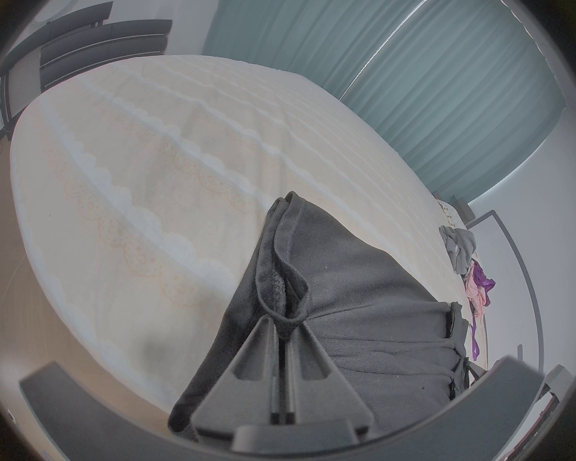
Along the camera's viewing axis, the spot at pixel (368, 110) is 116 centimeters out.
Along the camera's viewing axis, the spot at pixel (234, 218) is 12 centimeters out.
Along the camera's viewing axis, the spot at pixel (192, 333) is 7 centimeters out.
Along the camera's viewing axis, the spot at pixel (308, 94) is 52 centimeters out.
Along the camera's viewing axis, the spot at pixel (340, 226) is 17 centimeters out.
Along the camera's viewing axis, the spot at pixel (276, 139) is 20 centimeters out.
